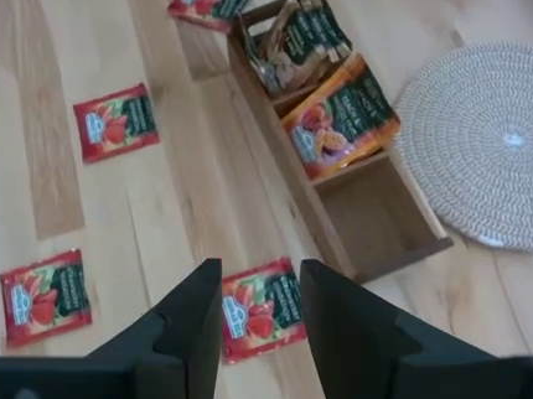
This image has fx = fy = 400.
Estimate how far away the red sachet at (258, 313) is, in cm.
31.1
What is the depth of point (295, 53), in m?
0.332
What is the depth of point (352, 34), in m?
0.401
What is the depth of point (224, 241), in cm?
34.7
